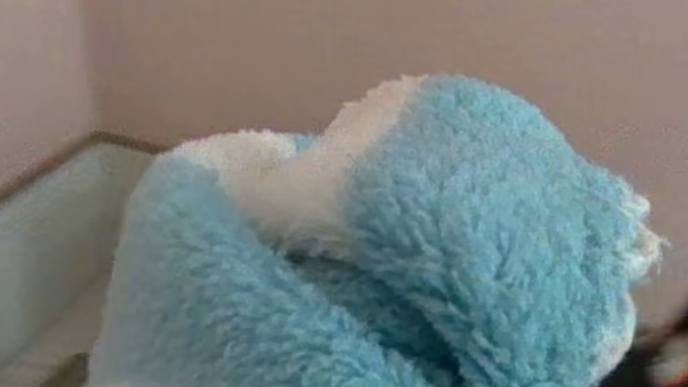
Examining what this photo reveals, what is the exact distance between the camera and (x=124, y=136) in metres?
0.86

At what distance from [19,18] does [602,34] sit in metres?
0.49

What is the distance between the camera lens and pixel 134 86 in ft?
2.71

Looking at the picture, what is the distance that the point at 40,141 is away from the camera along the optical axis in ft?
2.63

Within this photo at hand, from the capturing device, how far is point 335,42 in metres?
0.73

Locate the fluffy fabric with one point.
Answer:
(335, 363)

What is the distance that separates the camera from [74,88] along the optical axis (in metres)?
0.83

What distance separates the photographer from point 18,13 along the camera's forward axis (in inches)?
29.21

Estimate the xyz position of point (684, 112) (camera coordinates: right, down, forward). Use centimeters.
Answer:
(26.8, -6.2, 64.6)

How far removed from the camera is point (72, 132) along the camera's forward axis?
844mm

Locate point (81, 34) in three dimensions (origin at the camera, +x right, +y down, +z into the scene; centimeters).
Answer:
(-25.2, -15.0, 82.5)

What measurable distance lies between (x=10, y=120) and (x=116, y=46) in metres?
0.12

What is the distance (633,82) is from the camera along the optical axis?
652 mm
